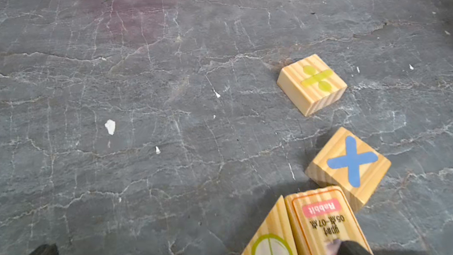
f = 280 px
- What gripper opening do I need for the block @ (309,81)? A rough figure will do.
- Around 3 cm.
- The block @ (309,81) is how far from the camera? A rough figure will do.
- Around 18 cm.
